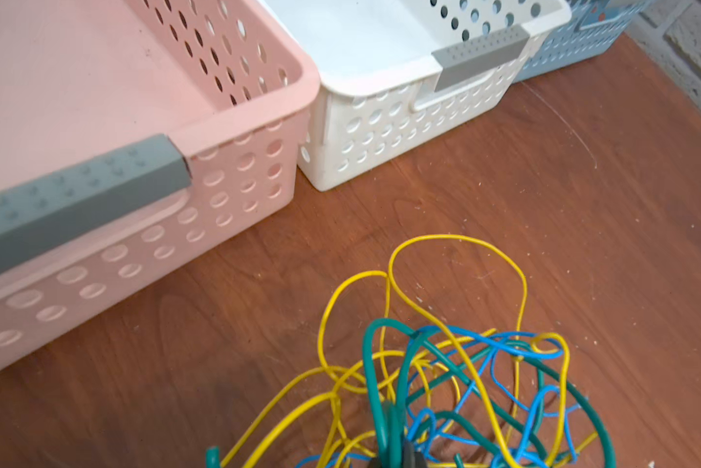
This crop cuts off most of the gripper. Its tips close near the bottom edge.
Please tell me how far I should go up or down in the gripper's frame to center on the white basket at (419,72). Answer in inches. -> Move 3.9 inches up.
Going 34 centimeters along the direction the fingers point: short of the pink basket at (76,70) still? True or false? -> False
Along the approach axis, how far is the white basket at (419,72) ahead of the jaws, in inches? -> 4.6 inches ahead.
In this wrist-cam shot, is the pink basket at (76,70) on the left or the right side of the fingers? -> left
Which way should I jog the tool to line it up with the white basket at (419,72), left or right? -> Right, that's it.
